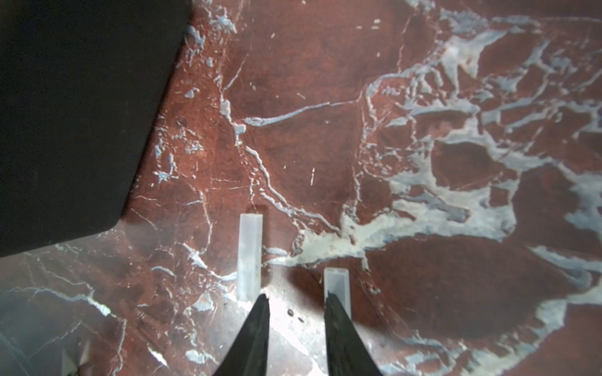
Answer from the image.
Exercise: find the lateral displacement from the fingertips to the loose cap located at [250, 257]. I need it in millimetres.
left by 24 mm
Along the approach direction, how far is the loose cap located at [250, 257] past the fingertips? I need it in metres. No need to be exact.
0.02 m
